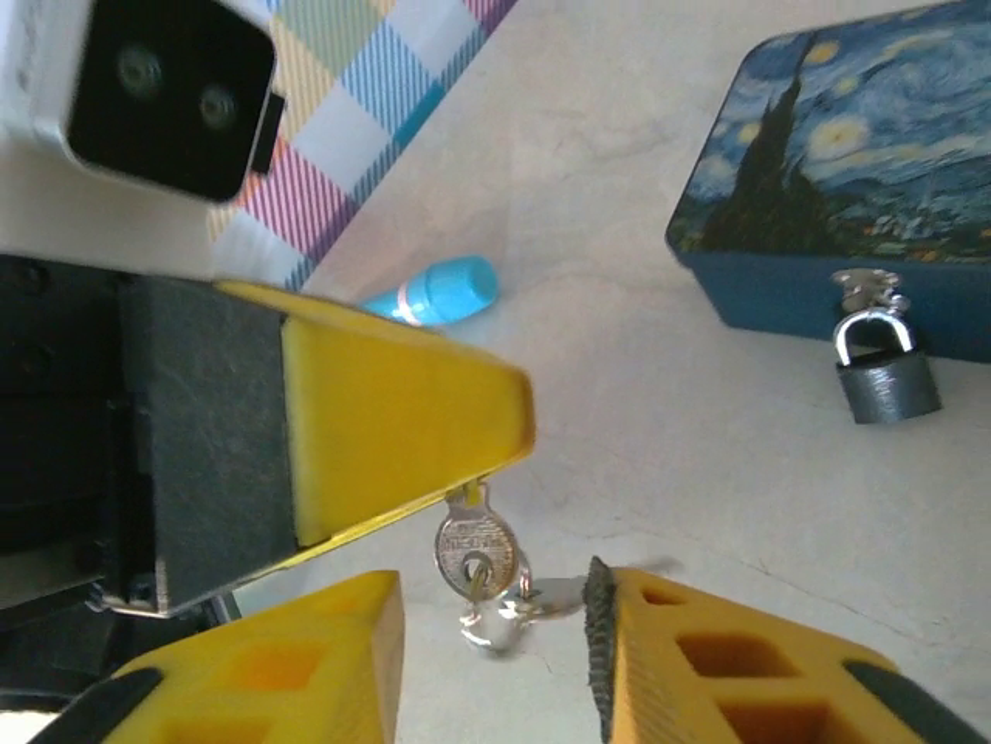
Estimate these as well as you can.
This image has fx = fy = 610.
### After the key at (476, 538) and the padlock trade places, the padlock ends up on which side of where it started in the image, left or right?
left

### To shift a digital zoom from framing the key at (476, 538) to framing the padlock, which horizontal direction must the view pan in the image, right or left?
right

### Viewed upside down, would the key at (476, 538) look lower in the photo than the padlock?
no

